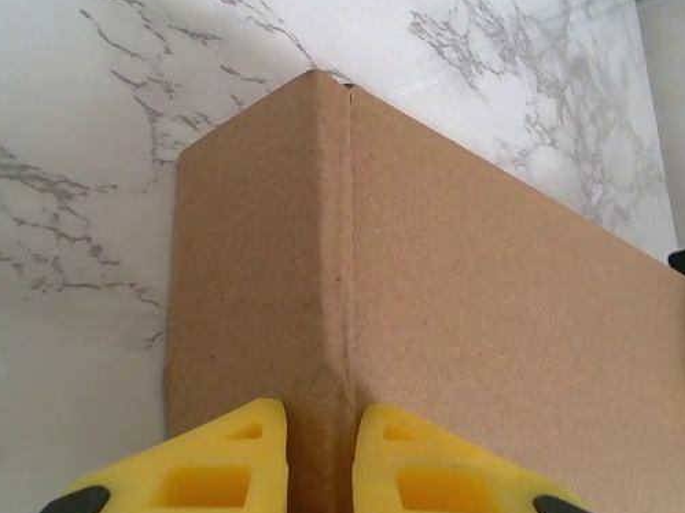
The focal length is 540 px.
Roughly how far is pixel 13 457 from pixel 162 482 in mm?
44

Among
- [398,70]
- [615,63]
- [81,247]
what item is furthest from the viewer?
[615,63]

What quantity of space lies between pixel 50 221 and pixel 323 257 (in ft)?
0.187

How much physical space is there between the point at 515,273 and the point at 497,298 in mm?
12

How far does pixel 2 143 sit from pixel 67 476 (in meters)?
0.065

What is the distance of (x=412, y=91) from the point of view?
0.723 feet

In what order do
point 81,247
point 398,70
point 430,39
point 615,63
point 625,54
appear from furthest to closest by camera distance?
point 625,54, point 615,63, point 430,39, point 398,70, point 81,247

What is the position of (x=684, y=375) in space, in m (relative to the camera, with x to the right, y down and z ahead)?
(0.145, 0.051, 0.233)

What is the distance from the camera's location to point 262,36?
15.7 cm

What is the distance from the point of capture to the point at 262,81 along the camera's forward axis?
155 millimetres

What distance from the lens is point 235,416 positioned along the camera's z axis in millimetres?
84

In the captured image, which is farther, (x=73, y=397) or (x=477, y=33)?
(x=477, y=33)

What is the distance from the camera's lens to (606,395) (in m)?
0.169

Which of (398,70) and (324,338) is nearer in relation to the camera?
(324,338)

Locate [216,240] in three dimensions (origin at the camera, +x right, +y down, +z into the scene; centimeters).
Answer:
(-2.6, -0.3, 10.9)

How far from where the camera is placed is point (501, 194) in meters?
0.137

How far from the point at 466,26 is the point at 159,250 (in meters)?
0.213

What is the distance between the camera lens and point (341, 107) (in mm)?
98

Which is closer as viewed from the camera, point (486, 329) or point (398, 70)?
point (486, 329)

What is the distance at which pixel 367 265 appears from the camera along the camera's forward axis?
96mm

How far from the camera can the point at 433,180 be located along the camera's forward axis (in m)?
0.116

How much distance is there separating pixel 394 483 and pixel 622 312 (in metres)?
0.152

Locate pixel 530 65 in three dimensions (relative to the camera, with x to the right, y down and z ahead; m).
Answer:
(0.115, -0.117, 0.337)
